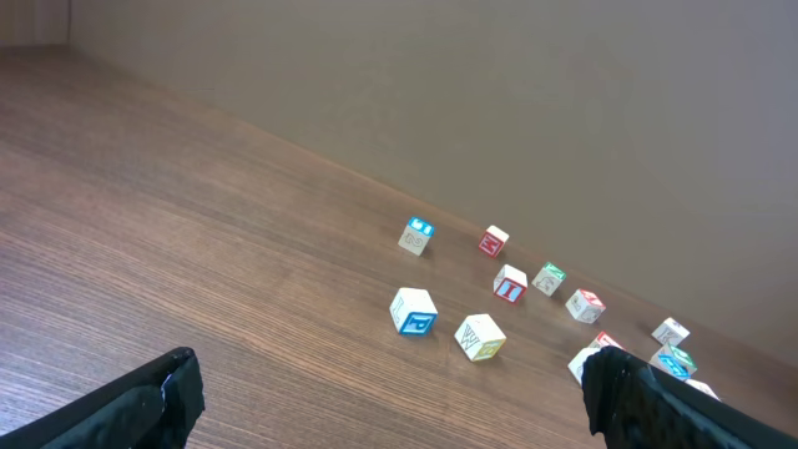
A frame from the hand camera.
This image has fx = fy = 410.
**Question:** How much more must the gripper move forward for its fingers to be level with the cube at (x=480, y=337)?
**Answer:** 0.213m.

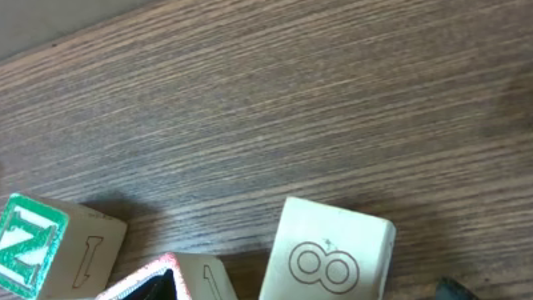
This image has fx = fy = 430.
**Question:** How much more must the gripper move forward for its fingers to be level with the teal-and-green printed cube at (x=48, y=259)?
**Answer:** 0.041m.

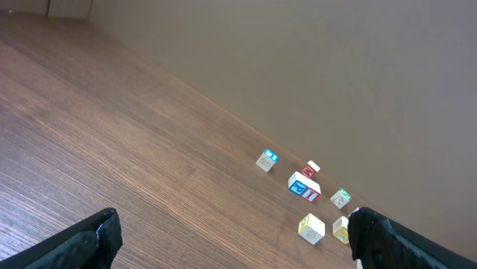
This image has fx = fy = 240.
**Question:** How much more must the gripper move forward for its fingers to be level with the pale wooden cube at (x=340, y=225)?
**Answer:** 0.249m.

